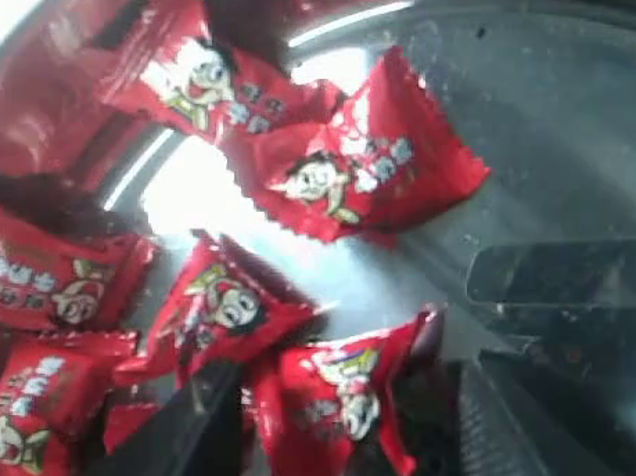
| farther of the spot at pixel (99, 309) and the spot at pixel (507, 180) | The spot at pixel (99, 309) |
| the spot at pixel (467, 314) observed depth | 12.8 centimetres |
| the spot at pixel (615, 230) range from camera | 11.9 centimetres |
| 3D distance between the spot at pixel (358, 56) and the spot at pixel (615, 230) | 6.1 centimetres |
